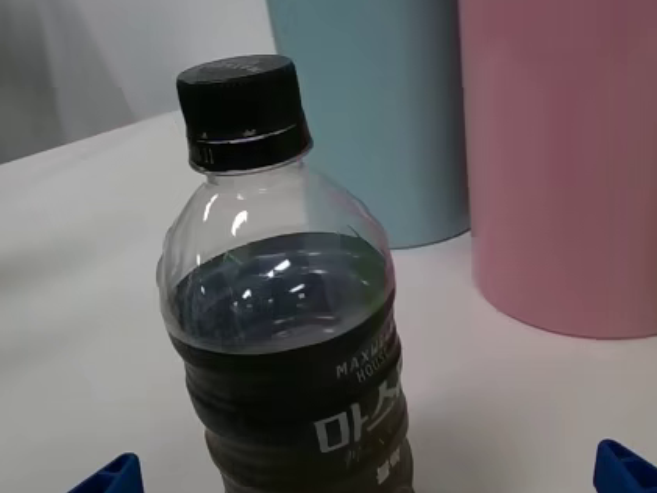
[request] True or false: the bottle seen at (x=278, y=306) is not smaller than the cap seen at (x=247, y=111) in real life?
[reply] true
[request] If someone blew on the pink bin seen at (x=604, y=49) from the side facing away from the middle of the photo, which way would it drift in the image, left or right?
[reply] left
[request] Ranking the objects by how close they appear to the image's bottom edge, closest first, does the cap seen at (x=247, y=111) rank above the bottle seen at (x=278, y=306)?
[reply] no
